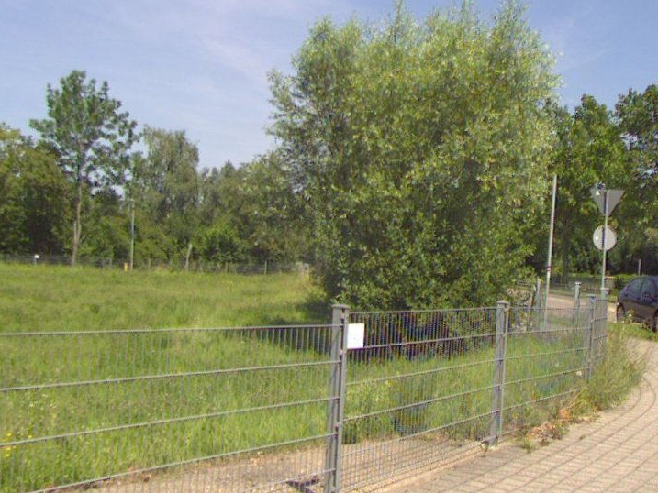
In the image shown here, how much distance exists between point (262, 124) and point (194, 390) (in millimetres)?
9139

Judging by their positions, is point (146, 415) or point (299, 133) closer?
point (146, 415)

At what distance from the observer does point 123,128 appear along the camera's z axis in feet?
215

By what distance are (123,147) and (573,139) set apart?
107 feet

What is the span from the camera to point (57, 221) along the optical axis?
6416 centimetres

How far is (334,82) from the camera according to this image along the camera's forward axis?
18685mm

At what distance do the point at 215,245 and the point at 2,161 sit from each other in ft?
52.2

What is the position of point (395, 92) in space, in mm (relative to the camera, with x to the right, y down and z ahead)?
(1345, -3025, 18683)

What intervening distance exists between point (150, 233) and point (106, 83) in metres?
16.2

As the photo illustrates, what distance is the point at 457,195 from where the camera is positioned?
16.9m

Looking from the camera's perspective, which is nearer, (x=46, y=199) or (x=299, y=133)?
(x=299, y=133)

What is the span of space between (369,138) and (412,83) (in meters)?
1.60

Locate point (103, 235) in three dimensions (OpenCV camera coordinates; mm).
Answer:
(-18421, -911, 74153)

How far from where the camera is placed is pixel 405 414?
7.63 metres

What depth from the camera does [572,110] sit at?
64.7 m

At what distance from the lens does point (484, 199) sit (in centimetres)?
1745

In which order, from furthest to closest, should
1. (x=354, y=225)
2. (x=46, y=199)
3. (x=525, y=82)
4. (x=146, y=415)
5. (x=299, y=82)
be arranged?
(x=46, y=199)
(x=354, y=225)
(x=299, y=82)
(x=525, y=82)
(x=146, y=415)

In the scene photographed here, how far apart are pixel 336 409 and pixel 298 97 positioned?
44.4 ft

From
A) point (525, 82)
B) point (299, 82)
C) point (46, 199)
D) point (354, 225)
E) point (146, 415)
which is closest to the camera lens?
point (146, 415)

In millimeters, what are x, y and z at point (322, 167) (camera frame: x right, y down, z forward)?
(-134, -1573, 18841)

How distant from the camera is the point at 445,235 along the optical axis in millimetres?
17201

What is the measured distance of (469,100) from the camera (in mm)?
17259

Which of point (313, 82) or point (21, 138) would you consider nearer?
point (313, 82)
